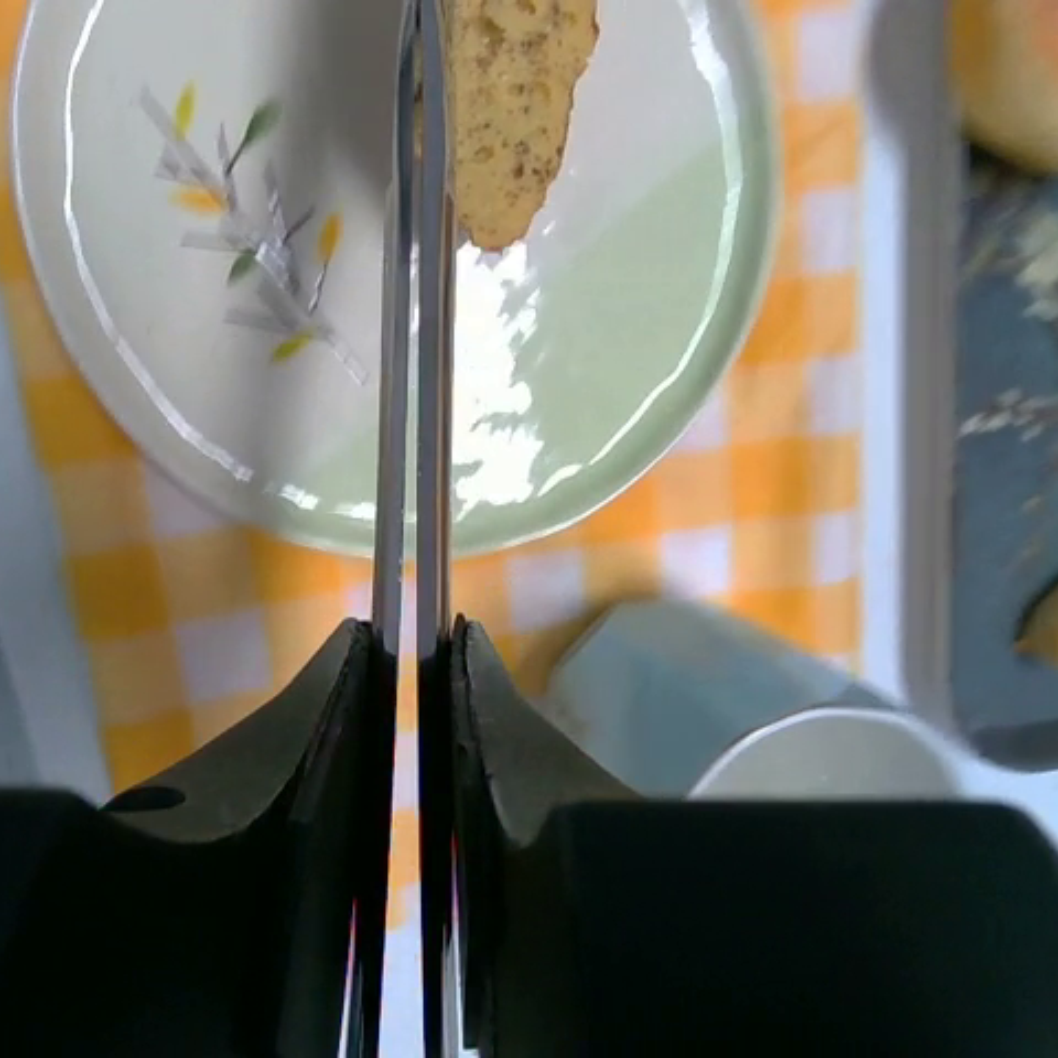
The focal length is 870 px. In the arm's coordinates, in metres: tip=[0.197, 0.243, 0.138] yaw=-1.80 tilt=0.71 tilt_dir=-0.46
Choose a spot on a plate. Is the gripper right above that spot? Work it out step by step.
Plate: at (232, 353)
Where the gripper would land: (359, 523)
Offset right in the image ≈ -0.035 m
Offset up in the image ≈ 0.049 m
Image right, in the arm's axes = (cos(yaw), sin(yaw)) = (cos(-1.80), sin(-1.80)) = (-0.227, -0.974)
Image up, in the arm's axes = (-sin(yaw), cos(yaw)) = (0.974, -0.227)
Move = offset right × image right + offset up × image up = -0.035 × (-0.227, -0.974) + 0.049 × (0.974, -0.227) = (0.056, 0.023) m
Goal = tip + move = (0.197, 0.243) + (0.056, 0.023) = (0.253, 0.266) m
Distance to move = √(0.056² + 0.023²) = 0.061 m
Lined up (within 0.02 m)? 0.061 ≥ 0.02, so no
